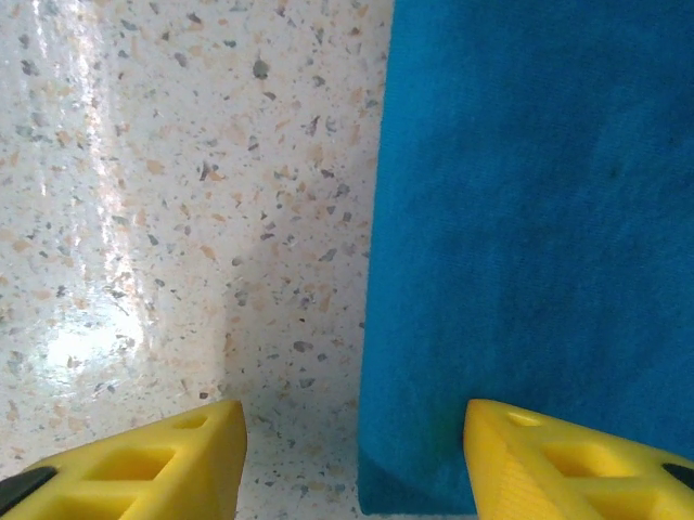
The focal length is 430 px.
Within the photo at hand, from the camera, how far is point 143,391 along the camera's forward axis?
0.337 ft

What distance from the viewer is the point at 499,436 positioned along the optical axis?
74 millimetres

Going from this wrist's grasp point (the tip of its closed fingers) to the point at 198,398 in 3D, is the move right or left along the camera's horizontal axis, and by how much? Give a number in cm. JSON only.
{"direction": "left", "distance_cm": 3.8}

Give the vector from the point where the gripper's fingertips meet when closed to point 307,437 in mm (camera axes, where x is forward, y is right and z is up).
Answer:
(15, -12, -10)

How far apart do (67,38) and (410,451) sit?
0.118m

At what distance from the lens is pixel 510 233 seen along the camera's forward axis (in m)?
0.095

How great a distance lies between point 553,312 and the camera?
0.331 ft

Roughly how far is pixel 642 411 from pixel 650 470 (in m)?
0.058

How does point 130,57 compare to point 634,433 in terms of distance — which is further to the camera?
point 634,433

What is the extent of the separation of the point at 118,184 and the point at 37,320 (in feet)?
0.124

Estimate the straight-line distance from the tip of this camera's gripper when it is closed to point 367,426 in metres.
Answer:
0.013

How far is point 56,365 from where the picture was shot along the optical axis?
0.327ft

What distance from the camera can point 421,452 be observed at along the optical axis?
105 mm

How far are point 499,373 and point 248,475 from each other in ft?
0.227

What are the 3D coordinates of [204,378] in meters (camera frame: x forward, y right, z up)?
(0.103, -0.035, -0.028)

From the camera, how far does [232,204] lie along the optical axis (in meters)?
0.094

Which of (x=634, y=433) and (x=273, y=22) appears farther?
(x=634, y=433)

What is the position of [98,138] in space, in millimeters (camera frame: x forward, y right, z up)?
(88, -53, 27)

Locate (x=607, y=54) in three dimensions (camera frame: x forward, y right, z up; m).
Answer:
(0.088, 0.054, 0.044)

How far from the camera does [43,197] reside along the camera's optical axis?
91 millimetres

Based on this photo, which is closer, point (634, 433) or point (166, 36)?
point (166, 36)

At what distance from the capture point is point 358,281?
0.099 m

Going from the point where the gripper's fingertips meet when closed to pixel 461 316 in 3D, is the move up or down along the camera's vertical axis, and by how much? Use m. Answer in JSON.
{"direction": "up", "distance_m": 0.022}

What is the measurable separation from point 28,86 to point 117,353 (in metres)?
0.060

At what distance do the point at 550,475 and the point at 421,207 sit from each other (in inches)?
2.18
